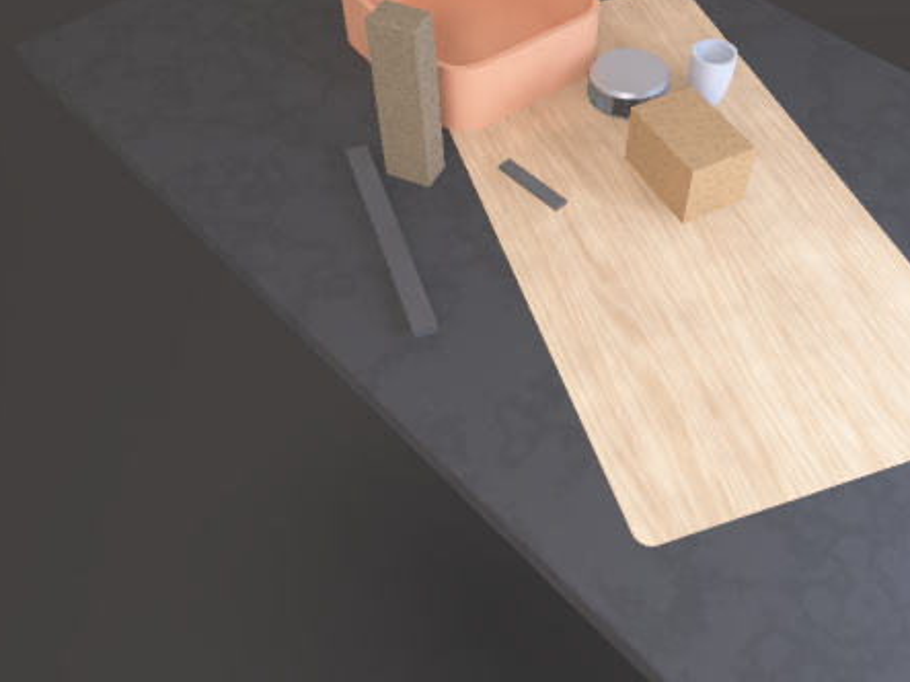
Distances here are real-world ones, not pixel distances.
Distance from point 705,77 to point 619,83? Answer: 89 millimeters
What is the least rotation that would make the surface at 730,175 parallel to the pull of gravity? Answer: 0°
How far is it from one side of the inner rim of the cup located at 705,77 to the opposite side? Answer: 39 millimeters
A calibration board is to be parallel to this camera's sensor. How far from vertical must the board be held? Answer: 53°
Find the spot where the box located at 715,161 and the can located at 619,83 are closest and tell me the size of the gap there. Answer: 40 millimeters
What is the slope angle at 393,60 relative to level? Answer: 90°
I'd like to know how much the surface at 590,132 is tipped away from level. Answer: 0°
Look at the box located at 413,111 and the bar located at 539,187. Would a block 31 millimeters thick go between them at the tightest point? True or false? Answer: True
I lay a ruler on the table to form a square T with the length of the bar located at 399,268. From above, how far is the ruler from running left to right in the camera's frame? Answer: 14°
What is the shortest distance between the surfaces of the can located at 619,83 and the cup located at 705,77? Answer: 21 millimeters
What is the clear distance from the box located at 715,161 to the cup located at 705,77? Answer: 53 millimeters
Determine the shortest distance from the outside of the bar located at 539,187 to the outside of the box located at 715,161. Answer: 83 millimeters
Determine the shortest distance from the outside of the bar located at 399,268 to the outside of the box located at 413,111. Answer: 9 millimeters
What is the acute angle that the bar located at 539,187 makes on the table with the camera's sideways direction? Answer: 49°
